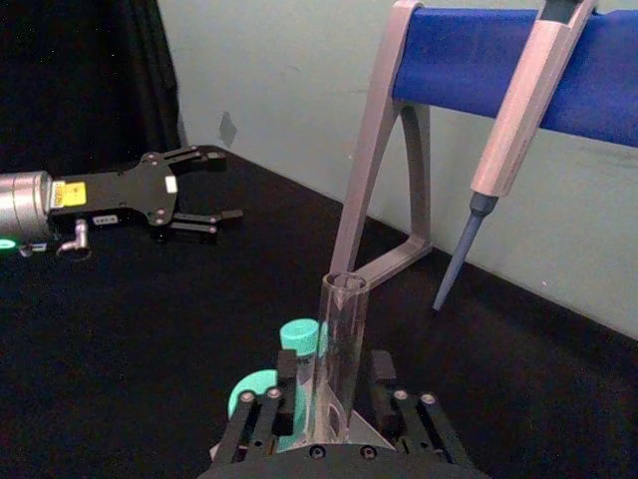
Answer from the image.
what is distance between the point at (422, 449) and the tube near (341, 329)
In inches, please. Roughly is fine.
Estimated: 2 inches.
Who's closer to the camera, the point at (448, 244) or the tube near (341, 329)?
Going with the tube near (341, 329).
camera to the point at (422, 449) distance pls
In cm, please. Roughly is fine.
The camera is 12 centimetres from the point at (422, 449).
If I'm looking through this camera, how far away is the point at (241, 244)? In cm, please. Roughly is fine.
The camera is 51 centimetres from the point at (241, 244).
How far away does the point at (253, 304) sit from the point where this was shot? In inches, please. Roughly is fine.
I'd estimate 16 inches.
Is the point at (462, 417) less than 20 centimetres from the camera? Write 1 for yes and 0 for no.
0
